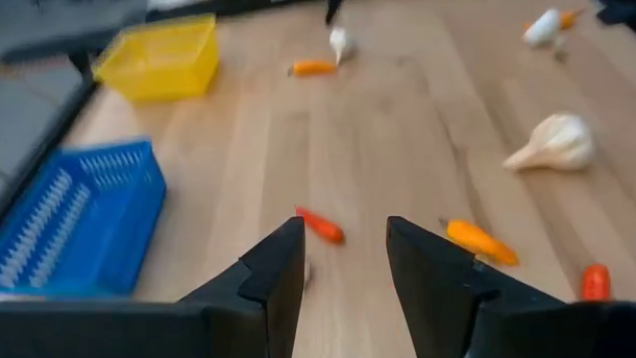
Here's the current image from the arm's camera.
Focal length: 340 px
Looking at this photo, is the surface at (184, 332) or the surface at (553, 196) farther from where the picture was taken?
The surface at (553, 196)
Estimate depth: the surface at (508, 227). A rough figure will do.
27 centimeters
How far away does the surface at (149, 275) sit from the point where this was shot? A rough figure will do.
30 centimeters
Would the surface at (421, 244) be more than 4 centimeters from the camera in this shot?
Yes
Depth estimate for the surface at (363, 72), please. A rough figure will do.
43 centimeters
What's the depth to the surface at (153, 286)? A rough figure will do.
29 centimeters
